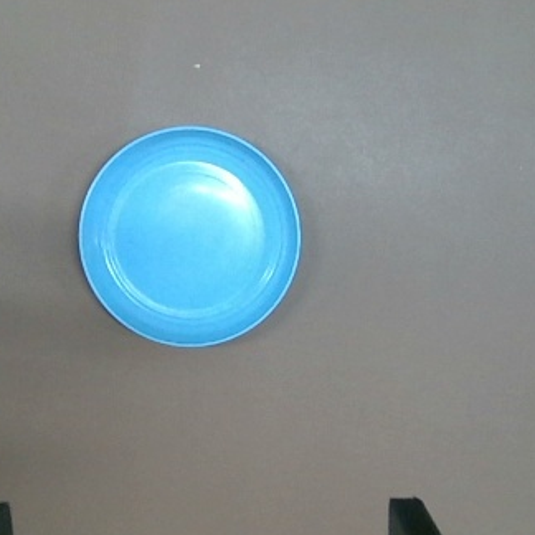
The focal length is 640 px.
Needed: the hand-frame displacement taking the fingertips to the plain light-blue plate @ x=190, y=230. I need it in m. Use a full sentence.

The end effector reaches the plain light-blue plate with its fingertips after moving 0.034 m to the left, 0.054 m up and 0.434 m forward.

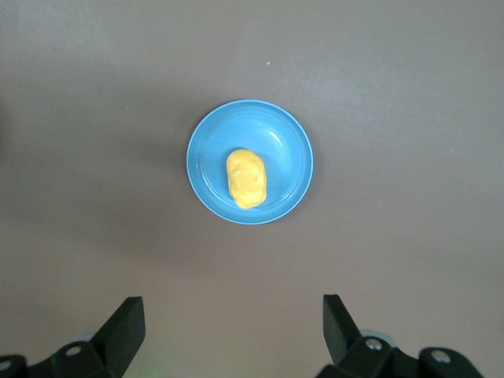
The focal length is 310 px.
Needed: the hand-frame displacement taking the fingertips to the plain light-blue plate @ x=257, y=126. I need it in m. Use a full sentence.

The end effector reaches the plain light-blue plate with its fingertips after moving 0.020 m to the right, 0.122 m up and 0.328 m forward.

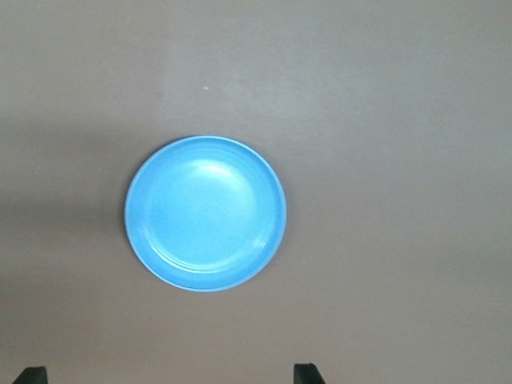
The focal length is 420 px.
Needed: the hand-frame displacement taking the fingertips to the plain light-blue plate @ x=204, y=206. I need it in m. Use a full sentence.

The end effector reaches the plain light-blue plate with its fingertips after moving 0.021 m to the right, 0.033 m up and 0.373 m forward.

